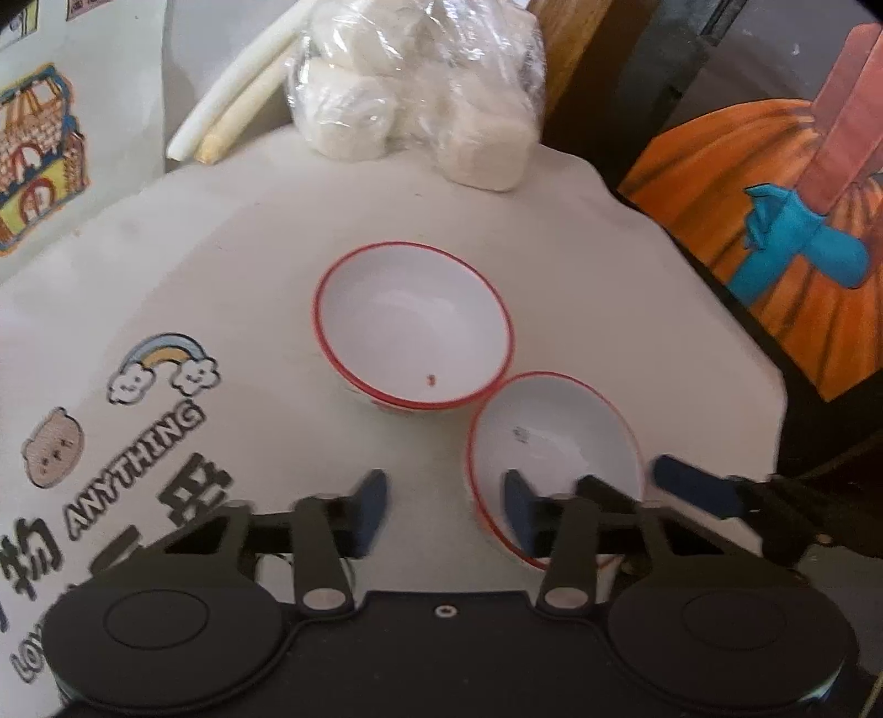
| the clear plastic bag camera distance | 223 millimeters. |
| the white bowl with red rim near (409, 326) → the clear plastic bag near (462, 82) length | 177 millimeters. |
